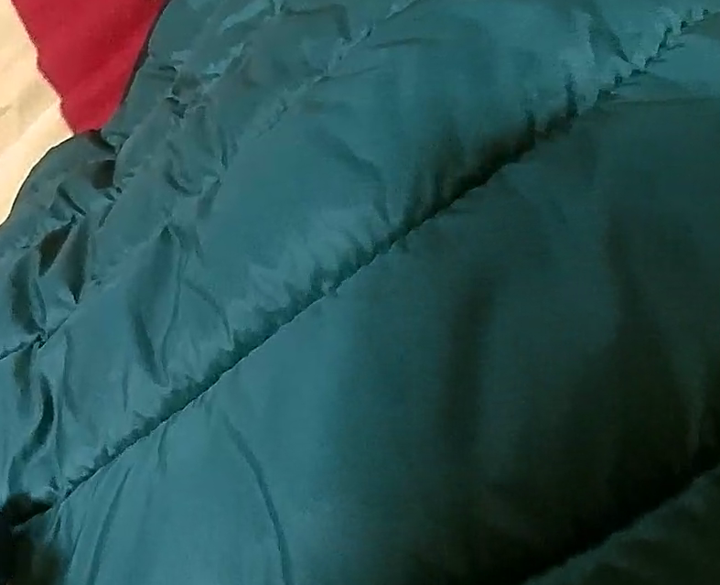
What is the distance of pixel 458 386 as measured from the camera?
7.0 centimetres

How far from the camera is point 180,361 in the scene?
0.304 feet

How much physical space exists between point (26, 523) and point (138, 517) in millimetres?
37

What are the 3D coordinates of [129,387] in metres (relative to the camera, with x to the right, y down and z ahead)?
(-0.042, 0.017, 0.096)

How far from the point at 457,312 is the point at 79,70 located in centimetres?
27.9

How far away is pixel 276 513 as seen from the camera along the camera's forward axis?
0.238 feet

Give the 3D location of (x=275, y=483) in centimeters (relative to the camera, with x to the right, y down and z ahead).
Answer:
(-1.1, 2.7, 7.5)

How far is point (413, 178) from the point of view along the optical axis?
0.082 metres

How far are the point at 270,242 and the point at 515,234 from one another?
4.0 cm

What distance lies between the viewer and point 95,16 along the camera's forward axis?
255 mm

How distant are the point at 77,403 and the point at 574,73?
10.7 cm

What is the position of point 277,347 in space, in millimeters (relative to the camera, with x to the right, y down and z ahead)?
(-13, 8, 86)

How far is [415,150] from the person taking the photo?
8.3cm

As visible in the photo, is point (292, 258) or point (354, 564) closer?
point (354, 564)

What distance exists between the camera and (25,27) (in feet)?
0.852

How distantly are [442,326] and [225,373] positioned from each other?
3.8cm

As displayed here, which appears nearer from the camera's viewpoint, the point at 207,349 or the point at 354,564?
the point at 354,564

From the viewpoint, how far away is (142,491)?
8.6 centimetres

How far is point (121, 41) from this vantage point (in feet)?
0.846

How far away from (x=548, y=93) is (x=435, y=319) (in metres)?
0.038
